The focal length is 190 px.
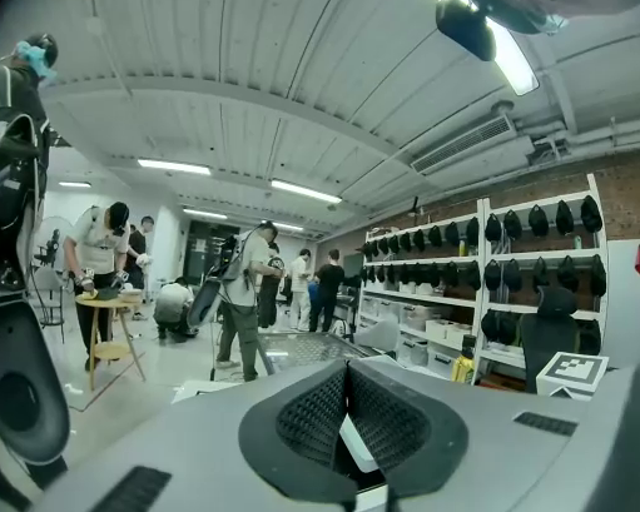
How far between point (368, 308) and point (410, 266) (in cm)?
111.2

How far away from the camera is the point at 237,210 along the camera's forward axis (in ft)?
16.765

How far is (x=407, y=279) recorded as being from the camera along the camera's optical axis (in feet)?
7.599

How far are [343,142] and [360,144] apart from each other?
0.404m

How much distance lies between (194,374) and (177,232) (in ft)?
15.629

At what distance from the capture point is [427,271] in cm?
201.4

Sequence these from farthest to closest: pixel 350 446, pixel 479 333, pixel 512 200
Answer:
pixel 512 200, pixel 479 333, pixel 350 446

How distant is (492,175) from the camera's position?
1843mm

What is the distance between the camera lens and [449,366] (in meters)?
1.466

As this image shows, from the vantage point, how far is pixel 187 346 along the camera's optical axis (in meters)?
2.253

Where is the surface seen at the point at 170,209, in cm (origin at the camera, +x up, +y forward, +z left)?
(129.3, 452.0, 405.8)

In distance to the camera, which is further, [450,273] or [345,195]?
[345,195]

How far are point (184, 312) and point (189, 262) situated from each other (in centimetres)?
316.5

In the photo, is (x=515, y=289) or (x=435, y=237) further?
(x=435, y=237)

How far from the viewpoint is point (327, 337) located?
4.671 ft

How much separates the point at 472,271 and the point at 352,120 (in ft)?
7.088

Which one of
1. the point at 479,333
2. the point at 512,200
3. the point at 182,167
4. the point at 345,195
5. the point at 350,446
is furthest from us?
the point at 345,195

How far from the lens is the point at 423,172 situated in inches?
92.03

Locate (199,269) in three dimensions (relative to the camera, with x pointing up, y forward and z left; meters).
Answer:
(-0.350, 5.040, 3.439)

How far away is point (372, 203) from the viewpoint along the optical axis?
4345mm

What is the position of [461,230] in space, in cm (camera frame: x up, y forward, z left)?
(31.7, 183.3, -161.8)

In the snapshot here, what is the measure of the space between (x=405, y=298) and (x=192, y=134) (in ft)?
13.375

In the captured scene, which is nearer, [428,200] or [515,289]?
[515,289]
